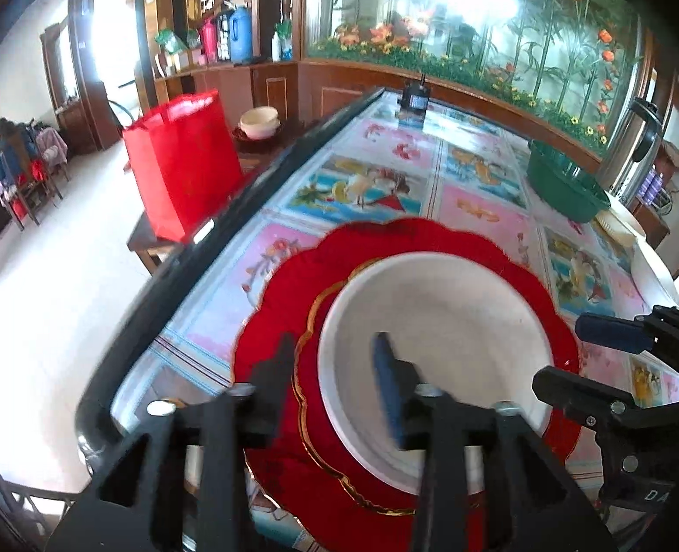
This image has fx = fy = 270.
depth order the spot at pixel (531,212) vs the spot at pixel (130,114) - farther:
The spot at pixel (130,114).
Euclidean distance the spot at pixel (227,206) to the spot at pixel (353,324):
176 mm.
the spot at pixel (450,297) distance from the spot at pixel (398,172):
201 mm.
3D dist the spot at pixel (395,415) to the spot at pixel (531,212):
339 mm.
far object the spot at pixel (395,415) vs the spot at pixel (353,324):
The spot at pixel (353,324).
